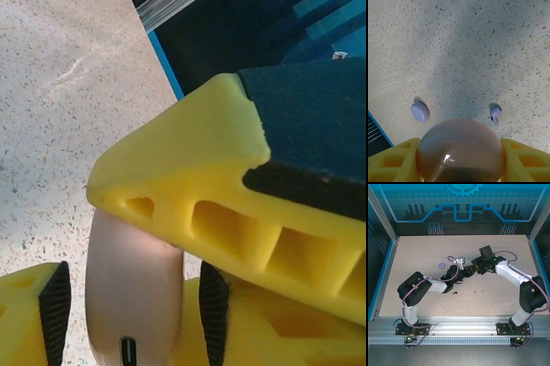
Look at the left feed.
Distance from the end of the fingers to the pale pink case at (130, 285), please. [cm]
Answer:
2.2 cm.
